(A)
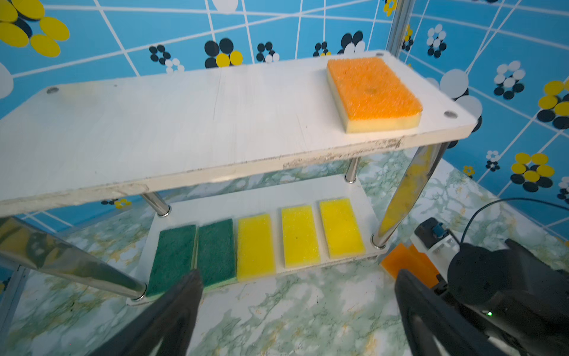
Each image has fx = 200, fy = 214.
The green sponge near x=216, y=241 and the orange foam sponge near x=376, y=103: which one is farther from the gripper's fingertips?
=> green sponge
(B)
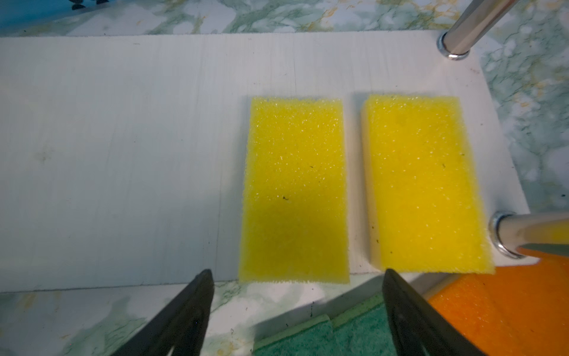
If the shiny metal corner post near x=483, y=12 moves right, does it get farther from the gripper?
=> yes
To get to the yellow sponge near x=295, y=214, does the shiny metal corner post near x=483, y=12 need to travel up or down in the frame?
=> down
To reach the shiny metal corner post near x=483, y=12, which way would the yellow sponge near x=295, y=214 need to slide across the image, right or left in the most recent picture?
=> right
